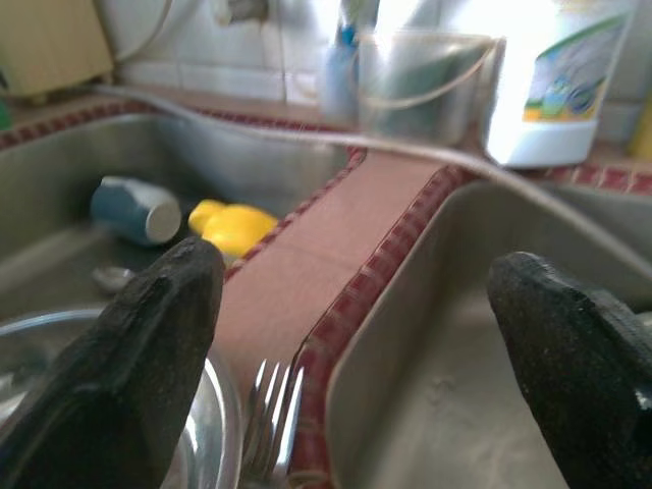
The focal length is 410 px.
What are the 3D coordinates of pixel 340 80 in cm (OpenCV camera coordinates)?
(1.5, -16.1, 41.4)

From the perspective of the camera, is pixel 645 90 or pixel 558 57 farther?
pixel 645 90

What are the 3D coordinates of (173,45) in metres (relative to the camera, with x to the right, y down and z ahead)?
(-0.217, -0.278, 0.583)

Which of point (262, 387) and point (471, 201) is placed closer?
point (262, 387)

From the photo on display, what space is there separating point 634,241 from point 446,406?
0.659ft

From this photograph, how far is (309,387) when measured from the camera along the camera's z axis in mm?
175

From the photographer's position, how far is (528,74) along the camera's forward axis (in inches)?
11.63

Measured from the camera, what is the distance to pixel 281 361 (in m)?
0.18

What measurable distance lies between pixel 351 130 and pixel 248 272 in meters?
0.23

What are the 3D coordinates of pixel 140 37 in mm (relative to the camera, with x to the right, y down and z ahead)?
(-276, -301, 605)

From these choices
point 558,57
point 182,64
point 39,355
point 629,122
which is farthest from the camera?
point 182,64

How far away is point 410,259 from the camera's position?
0.26 m

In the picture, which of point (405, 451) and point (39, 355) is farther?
point (405, 451)

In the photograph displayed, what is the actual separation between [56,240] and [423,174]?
47.6cm

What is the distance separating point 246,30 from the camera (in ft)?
1.68

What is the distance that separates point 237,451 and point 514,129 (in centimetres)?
30.2

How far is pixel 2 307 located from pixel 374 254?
44.2cm

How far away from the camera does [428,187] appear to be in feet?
1.04

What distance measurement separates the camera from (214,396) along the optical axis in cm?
14.0

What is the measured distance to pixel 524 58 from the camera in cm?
29.5

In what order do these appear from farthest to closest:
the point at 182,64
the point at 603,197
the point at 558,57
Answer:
the point at 182,64, the point at 603,197, the point at 558,57

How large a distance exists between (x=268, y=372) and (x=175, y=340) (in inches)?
4.42

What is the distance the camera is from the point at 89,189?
1.822 feet
